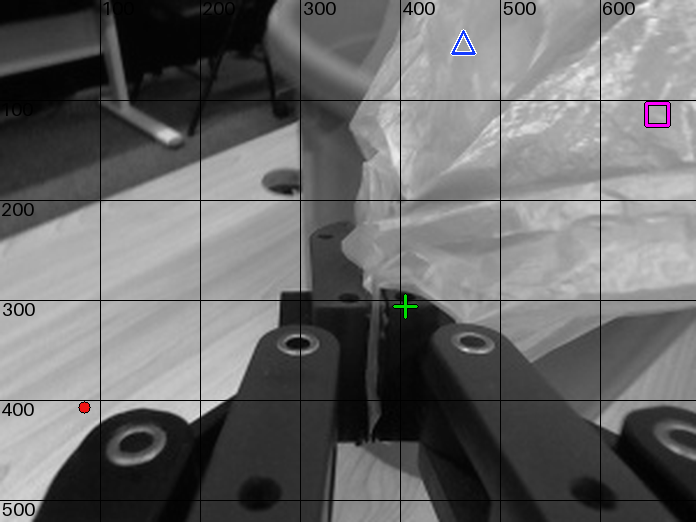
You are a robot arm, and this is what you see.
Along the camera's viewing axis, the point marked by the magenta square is 101 millimetres out.
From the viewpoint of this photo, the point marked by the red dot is 266 millimetres away.
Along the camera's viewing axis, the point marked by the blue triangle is 124 millimetres out.
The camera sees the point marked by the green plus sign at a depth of 87 millimetres.
